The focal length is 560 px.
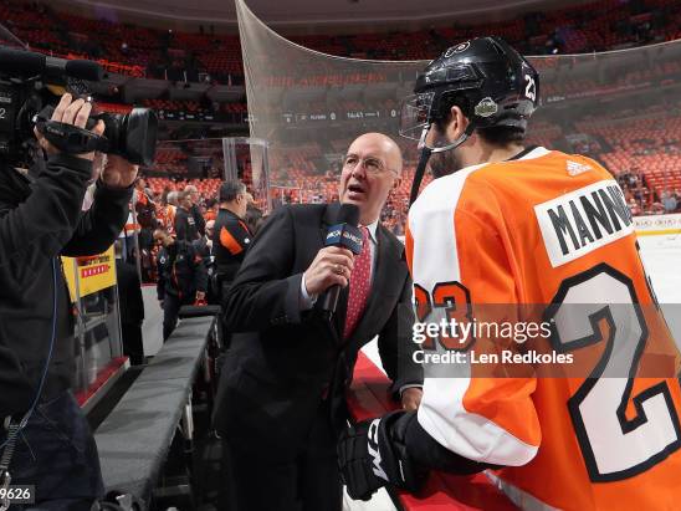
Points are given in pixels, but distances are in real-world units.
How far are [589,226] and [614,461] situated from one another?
0.31 metres

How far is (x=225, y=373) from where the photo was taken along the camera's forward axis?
1.44 metres

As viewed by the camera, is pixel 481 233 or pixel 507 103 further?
pixel 507 103

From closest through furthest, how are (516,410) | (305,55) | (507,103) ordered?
(516,410) → (507,103) → (305,55)

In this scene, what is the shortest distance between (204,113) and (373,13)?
27.2ft

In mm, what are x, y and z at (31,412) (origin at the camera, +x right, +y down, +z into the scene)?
(-537, 272, 964)

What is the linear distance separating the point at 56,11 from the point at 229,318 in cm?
2307

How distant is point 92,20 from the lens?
21.0 m

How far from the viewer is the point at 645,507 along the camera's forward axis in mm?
739

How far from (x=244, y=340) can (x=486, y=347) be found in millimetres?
844

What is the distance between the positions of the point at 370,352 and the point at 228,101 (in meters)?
20.3

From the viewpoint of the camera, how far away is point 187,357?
8.84 feet

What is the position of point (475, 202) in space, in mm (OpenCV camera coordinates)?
(176, -70, 735)

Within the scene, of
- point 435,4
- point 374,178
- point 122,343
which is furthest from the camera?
point 435,4

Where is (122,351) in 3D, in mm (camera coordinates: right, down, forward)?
(-1413, 620, 3605)

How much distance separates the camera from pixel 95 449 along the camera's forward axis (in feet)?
3.58

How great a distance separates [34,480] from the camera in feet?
3.17

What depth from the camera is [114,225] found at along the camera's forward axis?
1245mm

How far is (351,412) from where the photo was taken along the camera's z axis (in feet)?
4.38

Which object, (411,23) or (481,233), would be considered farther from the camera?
(411,23)

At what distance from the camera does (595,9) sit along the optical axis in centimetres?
2255

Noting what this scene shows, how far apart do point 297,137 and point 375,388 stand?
215 inches

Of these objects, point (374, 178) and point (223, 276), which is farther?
point (223, 276)
